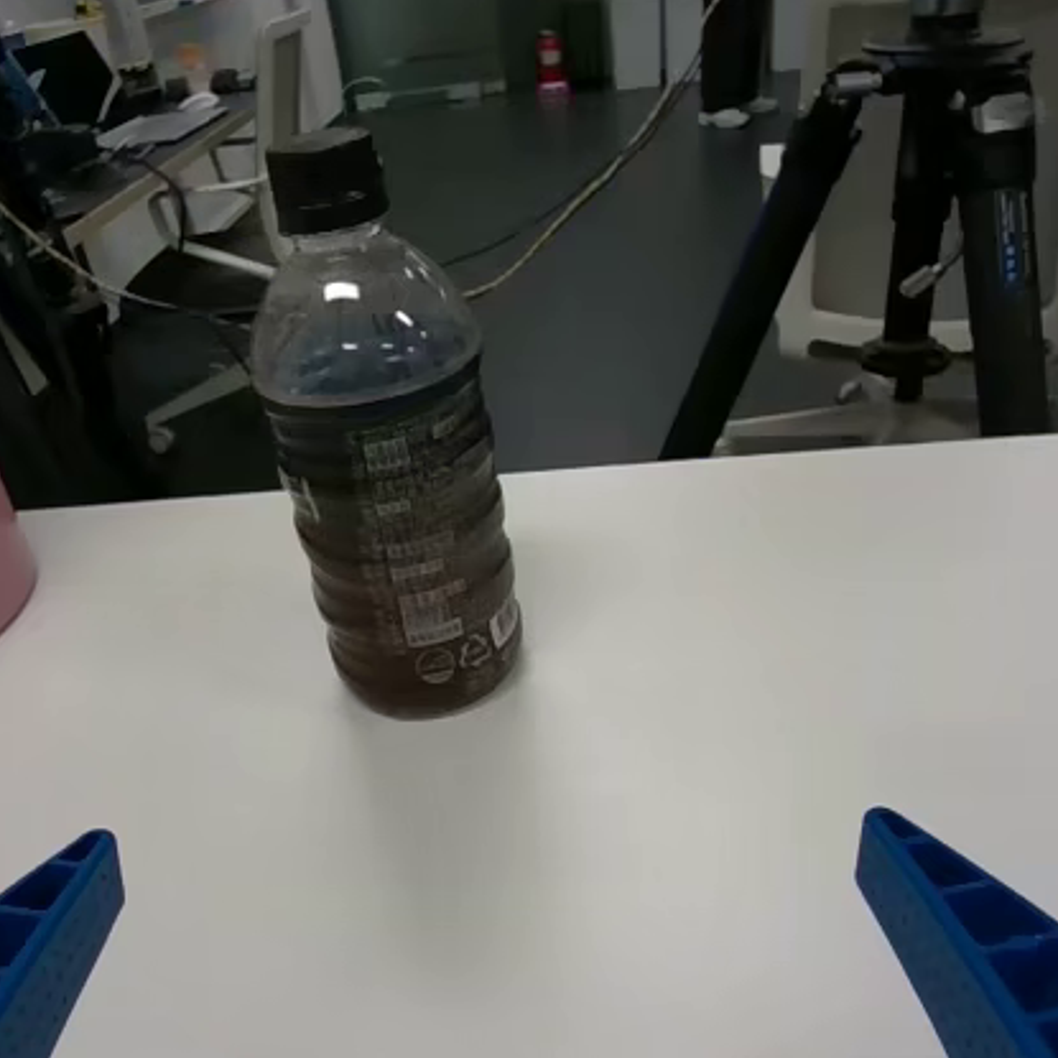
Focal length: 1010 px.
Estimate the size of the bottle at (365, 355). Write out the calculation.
Actual span ≈ 18.2 cm
Endpoints: (304, 136), (464, 705)
Span in the image = sqrt((464 - 304)^2 + (705 - 136)^2) = 591 px
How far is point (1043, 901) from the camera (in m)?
0.25
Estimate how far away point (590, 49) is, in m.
5.87
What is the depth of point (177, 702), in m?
0.36
